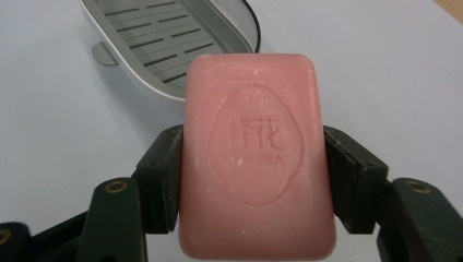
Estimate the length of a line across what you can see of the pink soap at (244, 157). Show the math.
True size ≈ 4.5 cm
Opposite edges: (183, 157), (324, 157)
Size in the image = 324 - 183 = 141 px
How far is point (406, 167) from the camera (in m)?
0.179
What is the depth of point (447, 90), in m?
0.209
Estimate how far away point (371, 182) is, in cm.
6.4
